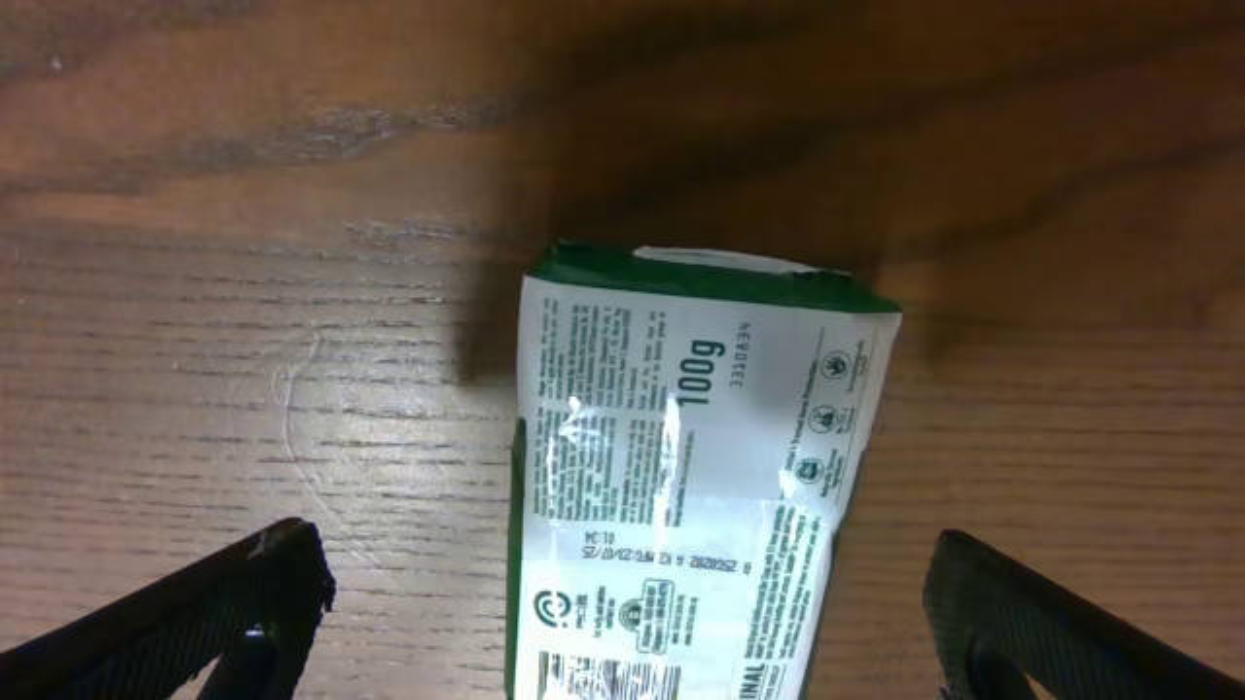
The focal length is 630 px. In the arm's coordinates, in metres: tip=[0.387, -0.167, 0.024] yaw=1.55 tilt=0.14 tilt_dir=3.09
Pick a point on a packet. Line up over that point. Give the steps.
Packet: pixel (707, 352)
Spot straight below the gripper: (615, 547)
Offset right in the picture ≈ 0.012 m
Offset up in the picture ≈ 0.034 m
Picture right, in the arm's axes = (cos(yaw), sin(yaw)) = (cos(1.55), sin(1.55)) = (0.021, 1.000)
Picture up, in the arm's axes = (-sin(yaw), cos(yaw)) = (-1.000, 0.021)
Move = offset right · picture right + offset up · picture up = 0.012 · (0.021, 1.000) + 0.034 · (-1.000, 0.021) = (-0.034, 0.013) m
Target = tip + move = (0.387, -0.167) + (-0.034, 0.013) = (0.353, -0.154) m
Length of the move = √((-0.034)² + 0.013²) = 0.036 m
Lined up before the move (within 0.02 m)? 0.036 ≥ 0.02, so no
